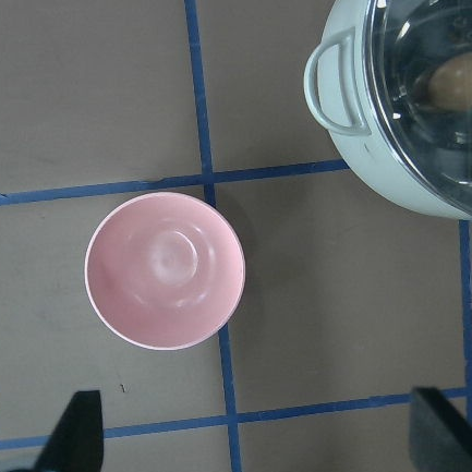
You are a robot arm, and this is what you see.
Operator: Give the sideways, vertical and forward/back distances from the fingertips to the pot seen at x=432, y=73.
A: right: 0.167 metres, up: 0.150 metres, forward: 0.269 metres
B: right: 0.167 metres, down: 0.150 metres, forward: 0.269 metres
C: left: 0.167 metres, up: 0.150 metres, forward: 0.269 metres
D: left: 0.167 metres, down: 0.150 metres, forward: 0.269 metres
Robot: A
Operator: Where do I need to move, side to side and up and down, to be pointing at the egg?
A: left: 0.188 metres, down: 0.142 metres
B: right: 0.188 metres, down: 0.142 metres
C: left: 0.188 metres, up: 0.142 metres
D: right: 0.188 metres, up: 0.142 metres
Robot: D
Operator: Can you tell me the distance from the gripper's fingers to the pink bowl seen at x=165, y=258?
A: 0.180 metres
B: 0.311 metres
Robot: B
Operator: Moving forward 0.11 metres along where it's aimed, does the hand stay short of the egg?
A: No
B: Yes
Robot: B
